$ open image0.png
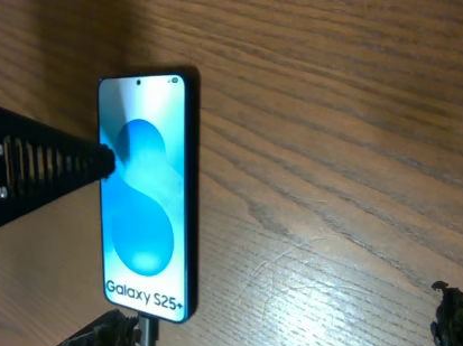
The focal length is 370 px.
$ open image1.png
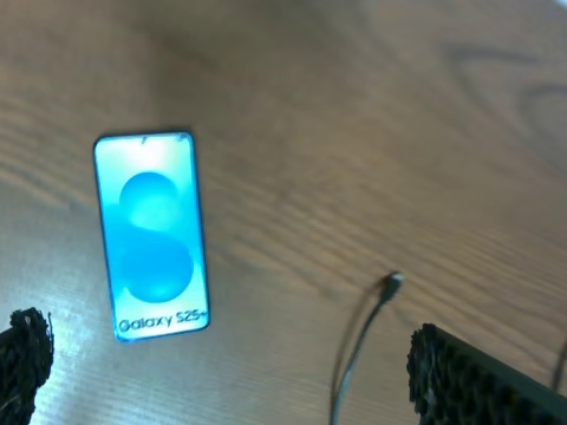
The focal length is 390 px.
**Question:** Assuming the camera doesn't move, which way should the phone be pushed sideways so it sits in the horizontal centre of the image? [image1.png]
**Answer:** right

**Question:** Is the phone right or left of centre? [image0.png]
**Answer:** left

